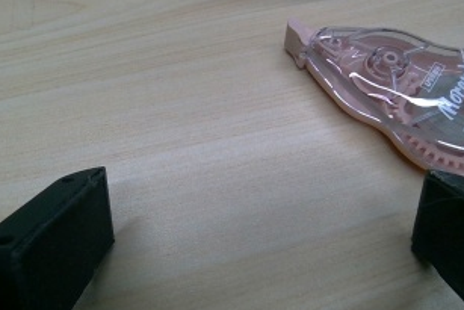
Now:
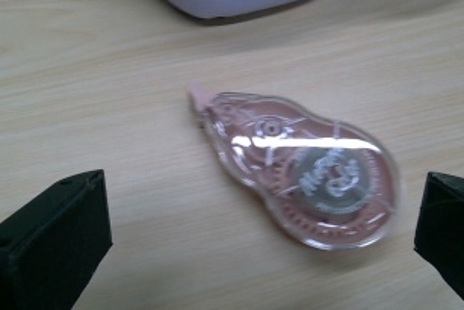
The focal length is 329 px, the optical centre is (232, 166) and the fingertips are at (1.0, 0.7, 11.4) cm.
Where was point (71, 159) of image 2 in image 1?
[166, 103]
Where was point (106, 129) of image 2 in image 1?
[198, 73]
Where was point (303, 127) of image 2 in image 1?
[420, 59]
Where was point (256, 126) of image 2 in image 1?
[371, 56]
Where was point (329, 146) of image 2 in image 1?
[461, 71]
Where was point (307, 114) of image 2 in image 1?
[425, 43]
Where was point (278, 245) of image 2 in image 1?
[410, 183]
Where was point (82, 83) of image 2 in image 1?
[166, 33]
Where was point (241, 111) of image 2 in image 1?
[349, 44]
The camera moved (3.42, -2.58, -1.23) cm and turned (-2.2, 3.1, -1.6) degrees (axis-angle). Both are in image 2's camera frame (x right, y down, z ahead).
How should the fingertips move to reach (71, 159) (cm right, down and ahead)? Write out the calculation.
Match in image 1: (166, 103)
Lens distortion: small
Without the rotation = (166, 103) rotated by (2.2, -3.1, 1.6) degrees = (149, 87)
Parallax in x = 149 − 71 = 78 px
Pixels from centre = 149 − 232 = -83 px
Depth = (focal length × move right − pixels from centre × move ahead) ÷ parallax = (329 × 3.42 − (-83) × (-1.23)) ÷ 78 = (1125.18 − 102.09) ÷ 78 = 1023.09 ÷ 78 = 13.1 cm
Right of the camera = (x − centre x) × depth ÷ focal length = (71 − 232) × 13.1 ÷ 329 = -6.4 cm
Down from the camera = (y − centre y) × depth ÷ focal length = (159 − 166) × 13.1 ÷ 329 = -0.3 cm
From the fingertips = (right, down, depth) − fingertips = (-6.4, -0.3, 13.1) − (1.0, 0.7, 11.4) = (-7.4, -1.0, 1.7) cm
Between the fingers? no
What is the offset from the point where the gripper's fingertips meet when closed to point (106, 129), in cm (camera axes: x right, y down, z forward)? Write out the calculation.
Match in image 1: (198, 73)
Lens distortion: small
Without the rotation = (198, 73) rotated by (2.2, -3.1, 1.6) degrees = (182, 57)
Parallax in x = 182 − 106 = 76 px
Pixels from centre = 182 − 232 = -50 px
Depth = (focal length × move right − pixels from centre × move ahead) ÷ parallax = (329 × 3.42 − (-50) × (-1.23)) ÷ 76 = (1125.18 − 61.5) ÷ 76 = 1063.68 ÷ 76 = 14.0 cm
Right of the camera = (x − centre x) × depth ÷ focal length = (106 − 232) × 14.0 ÷ 329 = -5.4 cm
Down from the camera = (y − centre y) × depth ÷ focal length = (129 − 166) × 14.0 ÷ 329 = -1.6 cm
From the fingertips = (right, down, depth) − fingertips = (-5.4, -1.6, 14.0) − (1.0, 0.7, 11.4) = (-6.4, -2.3, 2.6) cm
Between the fingers? no
